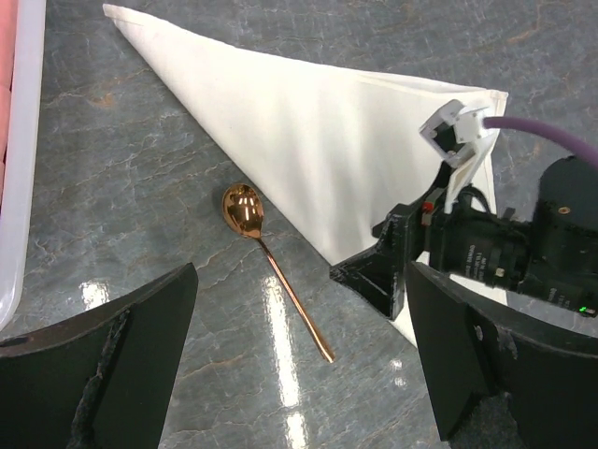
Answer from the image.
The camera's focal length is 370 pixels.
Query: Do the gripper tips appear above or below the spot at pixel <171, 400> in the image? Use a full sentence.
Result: In the image, the gripper tips are above the spot at pixel <171, 400>.
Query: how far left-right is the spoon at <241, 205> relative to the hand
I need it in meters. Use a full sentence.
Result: I need to move sideways to line up with the spoon at <241, 205>, and the move is 0.056m left.
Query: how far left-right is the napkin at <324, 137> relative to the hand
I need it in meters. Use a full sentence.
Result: I need to move sideways to line up with the napkin at <324, 137>, and the move is 0.025m right.
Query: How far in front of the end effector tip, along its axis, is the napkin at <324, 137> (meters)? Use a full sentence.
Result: The forward offset of the napkin at <324, 137> from the gripper's fingertips along the tool axis is 0.255m.
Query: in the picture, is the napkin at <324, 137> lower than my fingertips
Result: No.
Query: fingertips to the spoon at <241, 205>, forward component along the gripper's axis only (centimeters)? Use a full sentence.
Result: The along-axis distance from the fingertips to the spoon at <241, 205> works out to 15.1cm.
